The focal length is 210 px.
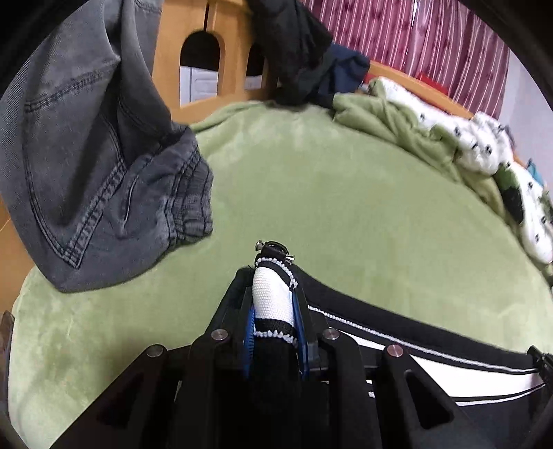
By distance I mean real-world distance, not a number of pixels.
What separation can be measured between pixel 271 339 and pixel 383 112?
2.194ft

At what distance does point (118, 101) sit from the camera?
0.14m

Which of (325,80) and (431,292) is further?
(325,80)

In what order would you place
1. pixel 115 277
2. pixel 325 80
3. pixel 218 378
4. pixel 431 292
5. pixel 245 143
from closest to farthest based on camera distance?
pixel 218 378 < pixel 115 277 < pixel 431 292 < pixel 245 143 < pixel 325 80

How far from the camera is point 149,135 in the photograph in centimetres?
20.6

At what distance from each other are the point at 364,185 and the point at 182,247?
0.903 ft

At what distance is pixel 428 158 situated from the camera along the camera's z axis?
46.5 centimetres

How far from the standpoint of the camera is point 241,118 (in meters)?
0.41

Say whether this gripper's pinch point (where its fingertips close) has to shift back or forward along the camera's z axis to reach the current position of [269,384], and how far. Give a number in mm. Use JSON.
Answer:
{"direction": "back", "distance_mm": 54}

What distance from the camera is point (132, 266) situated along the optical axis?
5.87 inches

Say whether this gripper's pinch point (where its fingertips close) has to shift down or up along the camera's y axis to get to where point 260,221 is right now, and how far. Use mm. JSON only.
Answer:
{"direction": "up", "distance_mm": 53}

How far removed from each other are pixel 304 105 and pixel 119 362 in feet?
2.63

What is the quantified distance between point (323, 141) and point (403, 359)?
0.44 meters

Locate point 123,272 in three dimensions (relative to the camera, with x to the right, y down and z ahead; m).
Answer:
(-0.124, 0.028, 0.145)

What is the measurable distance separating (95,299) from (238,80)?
56.3 centimetres

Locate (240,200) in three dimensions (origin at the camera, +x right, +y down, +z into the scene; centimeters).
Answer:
(-3.7, -4.5, 24.0)

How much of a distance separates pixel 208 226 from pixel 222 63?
0.43m

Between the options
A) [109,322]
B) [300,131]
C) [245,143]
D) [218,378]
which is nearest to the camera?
[218,378]

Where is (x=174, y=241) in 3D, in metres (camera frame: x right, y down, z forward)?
(-0.084, 0.002, 0.170)

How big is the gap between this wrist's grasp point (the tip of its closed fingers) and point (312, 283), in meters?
0.03

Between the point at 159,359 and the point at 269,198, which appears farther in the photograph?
the point at 269,198

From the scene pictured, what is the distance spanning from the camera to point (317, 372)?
64 millimetres

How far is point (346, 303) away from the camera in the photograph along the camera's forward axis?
0.460 ft

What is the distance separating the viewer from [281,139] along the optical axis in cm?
37.6

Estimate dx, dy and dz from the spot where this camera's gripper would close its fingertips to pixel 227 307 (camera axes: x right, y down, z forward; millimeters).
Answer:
(-28, 9, -2)

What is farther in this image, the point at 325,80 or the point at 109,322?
the point at 325,80

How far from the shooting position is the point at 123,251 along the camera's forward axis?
0.16 metres
